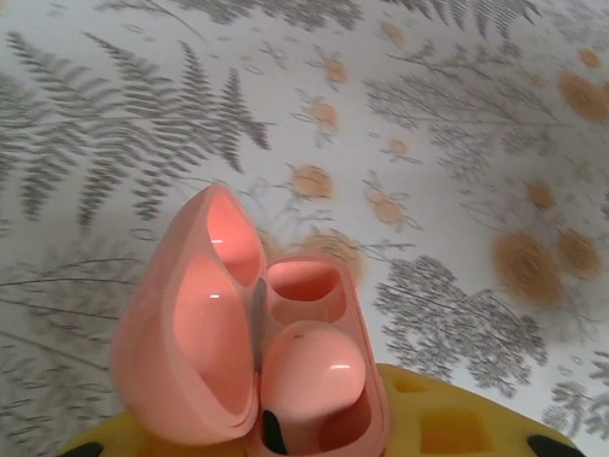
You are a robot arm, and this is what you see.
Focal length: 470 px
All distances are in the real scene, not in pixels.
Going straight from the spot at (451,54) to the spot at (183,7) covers 0.17 metres.
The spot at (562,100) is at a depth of 0.32 metres.
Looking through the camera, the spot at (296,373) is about 0.06 metres away.
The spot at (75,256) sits 0.17 metres from the camera.
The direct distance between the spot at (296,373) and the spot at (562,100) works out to 0.33 metres.
